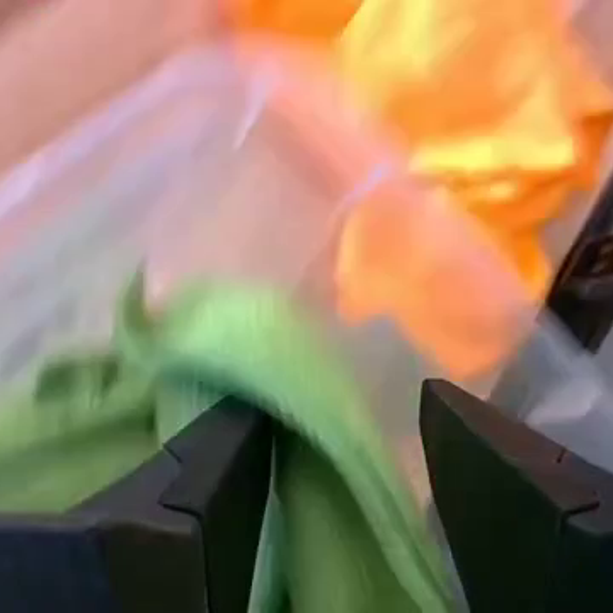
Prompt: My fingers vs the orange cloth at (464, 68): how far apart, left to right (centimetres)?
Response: 7.7 cm to the right

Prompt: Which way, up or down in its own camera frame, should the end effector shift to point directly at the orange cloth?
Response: up

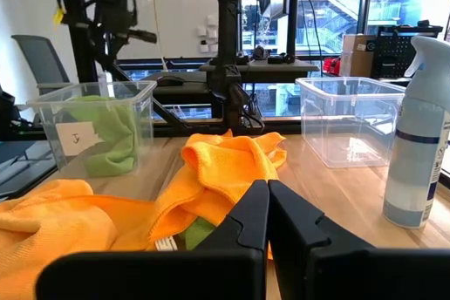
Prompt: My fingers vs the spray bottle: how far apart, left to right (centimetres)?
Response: 20.4 cm to the right

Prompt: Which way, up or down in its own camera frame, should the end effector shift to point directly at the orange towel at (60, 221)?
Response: down

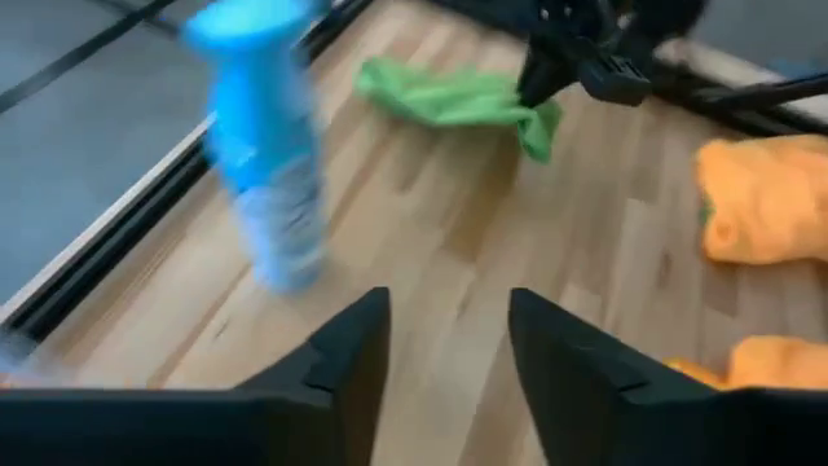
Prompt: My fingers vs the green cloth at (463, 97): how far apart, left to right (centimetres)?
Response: 3.9 cm to the right

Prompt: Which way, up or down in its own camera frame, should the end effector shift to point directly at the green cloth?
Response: up

